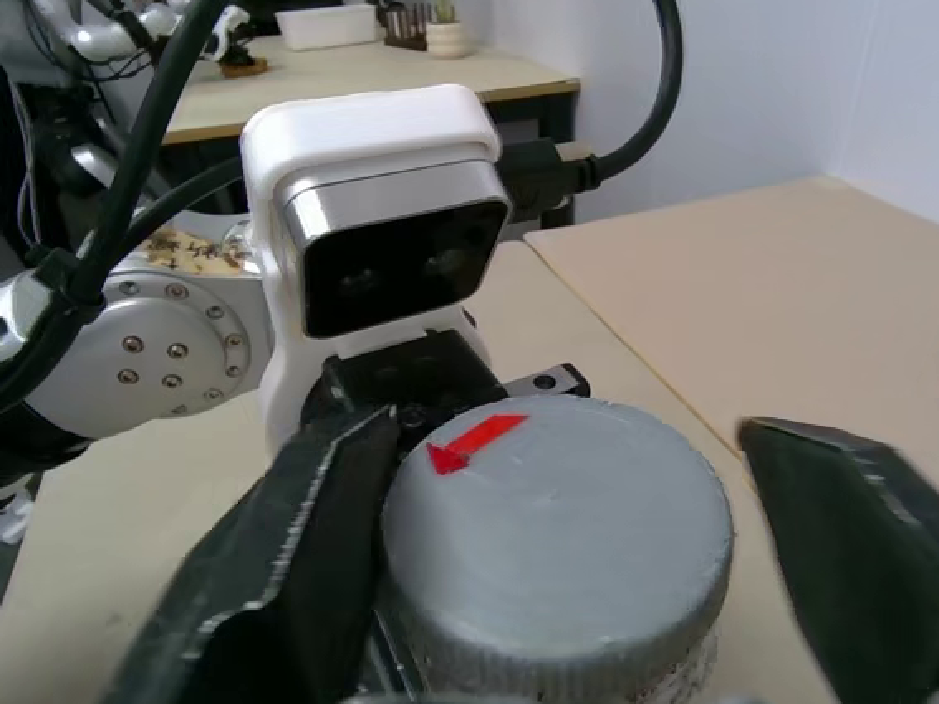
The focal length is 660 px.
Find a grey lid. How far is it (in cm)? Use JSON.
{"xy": [560, 565], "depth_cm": 8.1}
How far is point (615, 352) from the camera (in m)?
0.49
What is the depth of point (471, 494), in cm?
9.1
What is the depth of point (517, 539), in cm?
8.4
